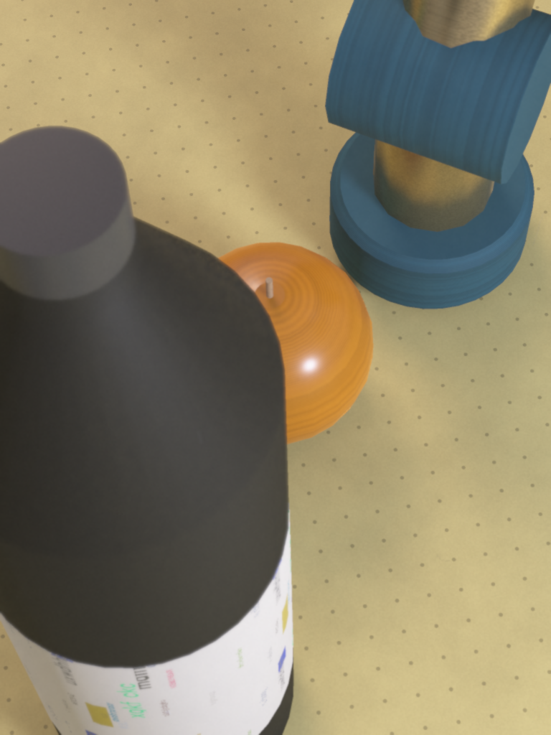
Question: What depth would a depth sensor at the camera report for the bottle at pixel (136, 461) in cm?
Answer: The depth is 34.0 cm.

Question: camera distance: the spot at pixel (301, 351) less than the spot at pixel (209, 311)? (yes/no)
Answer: no

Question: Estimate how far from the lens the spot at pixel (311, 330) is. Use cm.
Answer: 56.9 cm, roughly.

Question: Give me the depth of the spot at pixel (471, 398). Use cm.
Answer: It's 63.0 cm away.

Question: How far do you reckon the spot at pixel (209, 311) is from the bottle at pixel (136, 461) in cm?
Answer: Approximately 3.6 cm.

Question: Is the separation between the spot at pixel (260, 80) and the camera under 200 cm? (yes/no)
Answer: yes

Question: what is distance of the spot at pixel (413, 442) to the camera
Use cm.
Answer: 62.1 cm or so.

